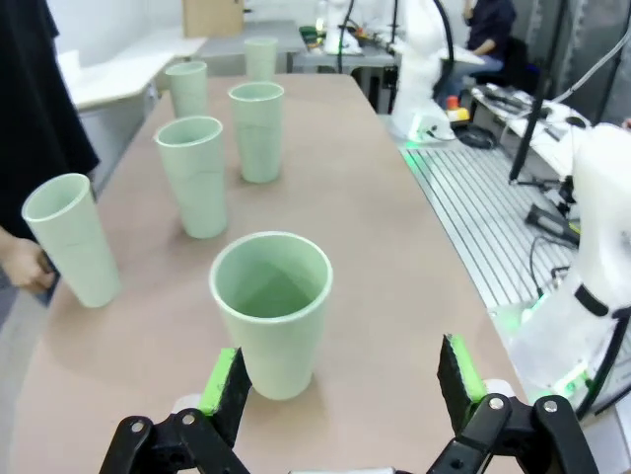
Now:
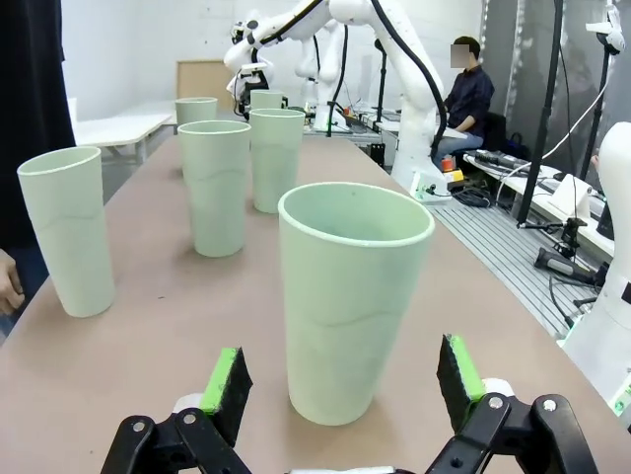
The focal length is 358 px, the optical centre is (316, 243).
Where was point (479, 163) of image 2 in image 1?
[487, 101]
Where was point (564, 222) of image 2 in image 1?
[561, 179]
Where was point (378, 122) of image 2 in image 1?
[391, 44]
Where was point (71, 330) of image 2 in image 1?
[88, 321]
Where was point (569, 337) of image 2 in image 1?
[533, 313]
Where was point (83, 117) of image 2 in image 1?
[87, 63]
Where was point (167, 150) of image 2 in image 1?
[167, 105]
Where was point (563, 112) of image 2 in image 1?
[588, 44]
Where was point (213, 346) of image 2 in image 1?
[198, 329]
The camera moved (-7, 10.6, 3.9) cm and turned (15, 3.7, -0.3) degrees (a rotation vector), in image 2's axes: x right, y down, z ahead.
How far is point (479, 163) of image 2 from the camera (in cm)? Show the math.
In image 1: (487, 101)
Lens distortion: too large to triangulate
Depth: about 123.7 cm
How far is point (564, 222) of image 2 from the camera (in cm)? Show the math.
In image 1: (561, 179)
Lens distortion: too large to triangulate
Depth: about 81.5 cm
